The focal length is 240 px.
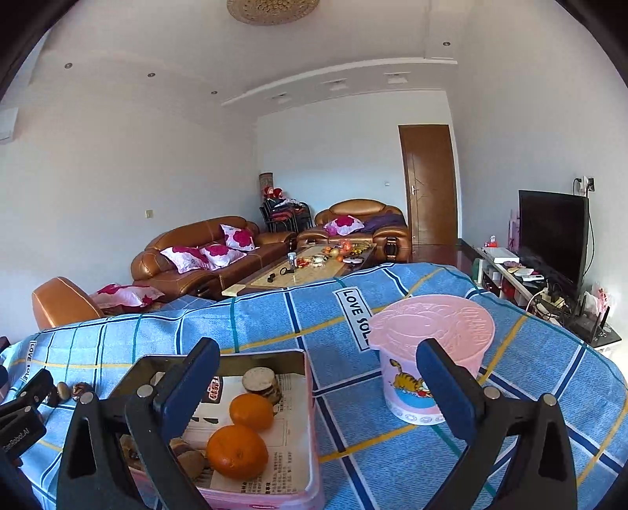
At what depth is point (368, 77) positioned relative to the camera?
108.24 inches

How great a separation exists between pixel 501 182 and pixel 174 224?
385.7 centimetres

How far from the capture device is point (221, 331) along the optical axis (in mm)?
283

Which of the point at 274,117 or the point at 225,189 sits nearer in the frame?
the point at 225,189

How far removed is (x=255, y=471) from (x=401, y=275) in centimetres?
31.0

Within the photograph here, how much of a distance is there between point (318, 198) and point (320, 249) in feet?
7.21

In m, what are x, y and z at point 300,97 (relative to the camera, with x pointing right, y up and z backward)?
(-0.283, 2.971, -3.362)

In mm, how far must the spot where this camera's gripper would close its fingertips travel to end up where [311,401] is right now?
69

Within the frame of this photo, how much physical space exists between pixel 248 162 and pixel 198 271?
2.75m

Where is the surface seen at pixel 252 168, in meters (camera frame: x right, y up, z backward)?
(-1.166, 1.848, -4.026)

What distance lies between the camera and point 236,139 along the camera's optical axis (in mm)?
3548

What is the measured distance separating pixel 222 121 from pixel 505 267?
4.18m

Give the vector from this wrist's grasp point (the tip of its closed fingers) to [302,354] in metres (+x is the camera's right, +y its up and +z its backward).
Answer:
(-0.015, -0.046, -0.095)

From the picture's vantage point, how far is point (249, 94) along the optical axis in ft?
9.66

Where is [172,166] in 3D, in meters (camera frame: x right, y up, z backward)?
(-1.816, 1.316, -2.453)

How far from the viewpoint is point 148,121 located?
6.370 ft

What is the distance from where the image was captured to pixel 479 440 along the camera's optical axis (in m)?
0.04

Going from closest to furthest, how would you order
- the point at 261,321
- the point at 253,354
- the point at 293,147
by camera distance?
the point at 253,354
the point at 261,321
the point at 293,147

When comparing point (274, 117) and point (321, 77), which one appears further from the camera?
point (274, 117)

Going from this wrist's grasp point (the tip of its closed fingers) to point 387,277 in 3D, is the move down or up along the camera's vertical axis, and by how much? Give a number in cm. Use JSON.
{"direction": "up", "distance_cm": 2.6}

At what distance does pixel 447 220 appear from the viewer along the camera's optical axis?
12.062 ft

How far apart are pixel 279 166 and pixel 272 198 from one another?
75.5 cm

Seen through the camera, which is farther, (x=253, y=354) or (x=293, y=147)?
(x=293, y=147)

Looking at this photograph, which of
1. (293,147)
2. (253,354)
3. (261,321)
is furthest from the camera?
(293,147)

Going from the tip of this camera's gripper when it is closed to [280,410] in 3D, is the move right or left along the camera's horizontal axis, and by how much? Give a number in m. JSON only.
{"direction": "left", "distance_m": 0.036}

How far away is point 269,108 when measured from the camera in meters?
3.64

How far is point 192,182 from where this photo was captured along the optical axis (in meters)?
2.80
